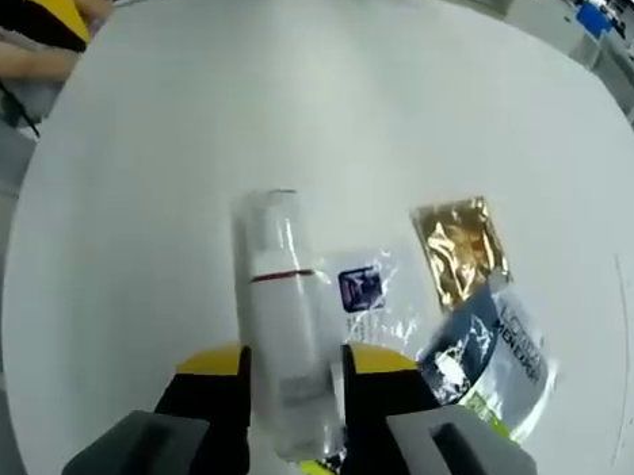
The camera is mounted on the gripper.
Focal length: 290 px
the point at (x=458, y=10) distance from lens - 31.5 centimeters
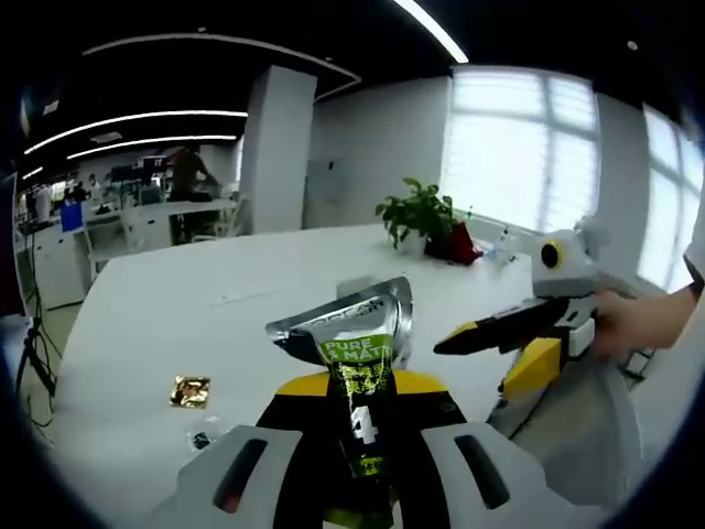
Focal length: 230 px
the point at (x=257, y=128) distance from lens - 238.1 centimeters
